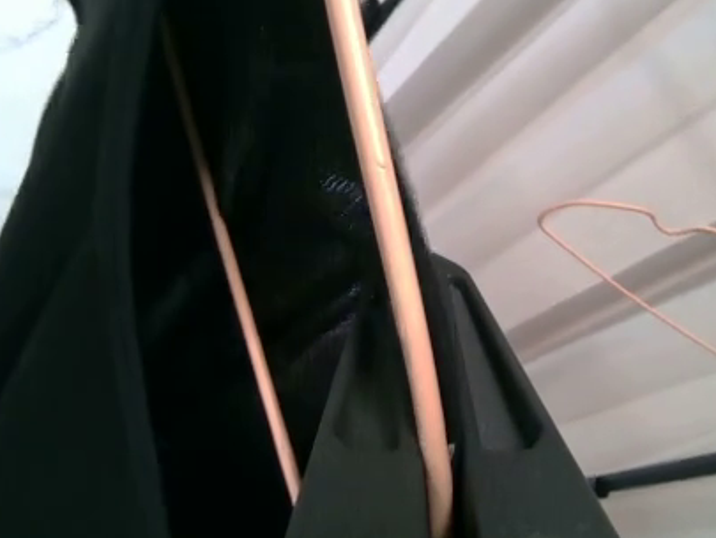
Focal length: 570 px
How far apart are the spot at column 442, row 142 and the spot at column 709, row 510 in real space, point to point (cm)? 87.4
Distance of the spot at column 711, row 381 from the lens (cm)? 88.7
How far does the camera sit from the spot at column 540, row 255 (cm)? 110.7
